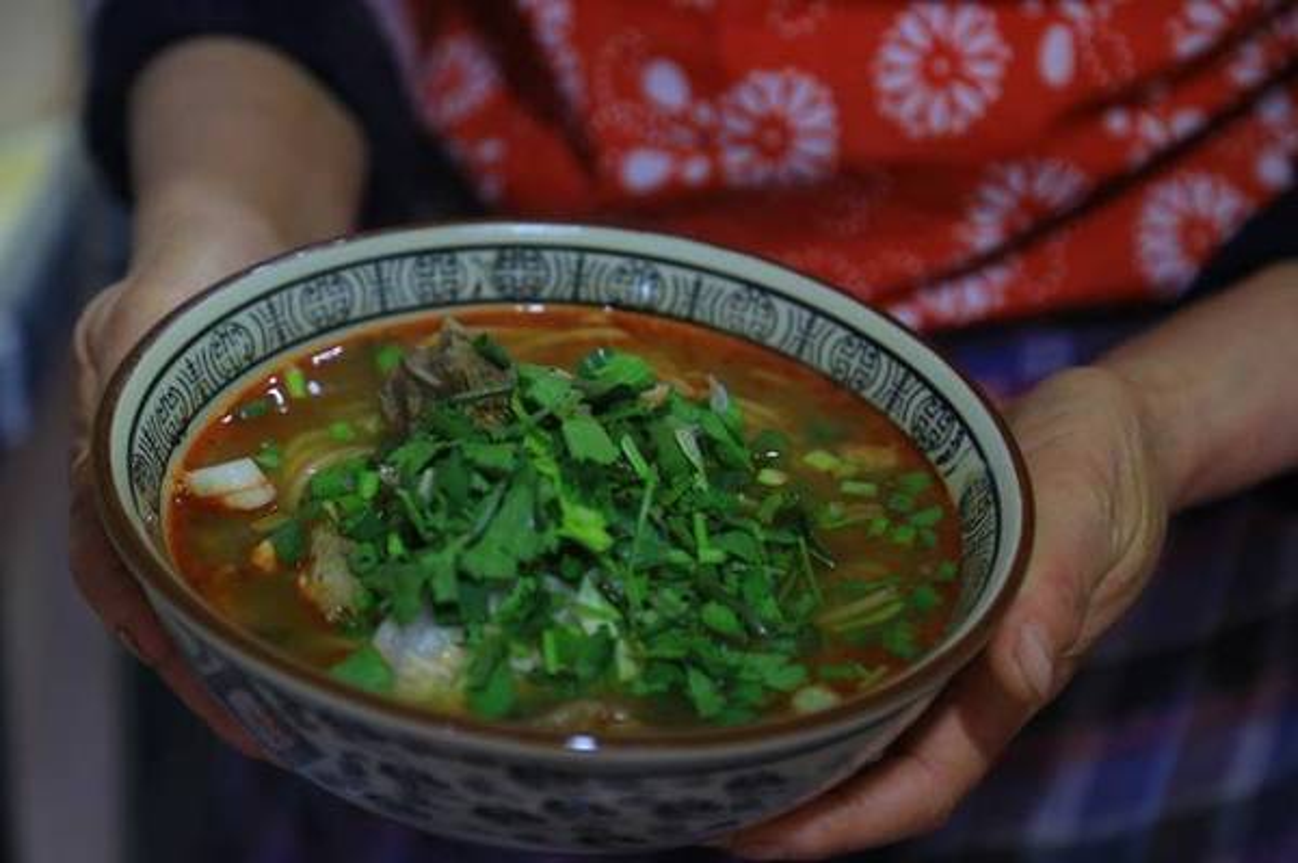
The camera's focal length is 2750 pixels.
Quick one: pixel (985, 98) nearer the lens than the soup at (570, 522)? no
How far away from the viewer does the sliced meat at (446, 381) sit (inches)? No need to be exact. about 25 in
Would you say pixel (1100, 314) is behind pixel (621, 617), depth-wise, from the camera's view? yes
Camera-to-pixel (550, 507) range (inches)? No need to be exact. about 24 in
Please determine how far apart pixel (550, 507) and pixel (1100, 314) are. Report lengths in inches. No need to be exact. about 11 in
